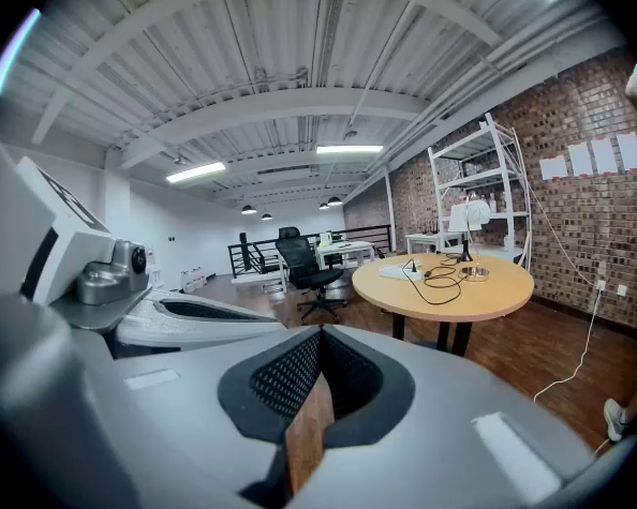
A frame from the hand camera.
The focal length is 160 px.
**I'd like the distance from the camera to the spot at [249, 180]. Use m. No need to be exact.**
4.6

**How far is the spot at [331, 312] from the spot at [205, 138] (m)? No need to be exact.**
3.5

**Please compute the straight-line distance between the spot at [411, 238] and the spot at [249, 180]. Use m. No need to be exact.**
4.8

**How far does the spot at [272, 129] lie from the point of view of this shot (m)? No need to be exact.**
2.4

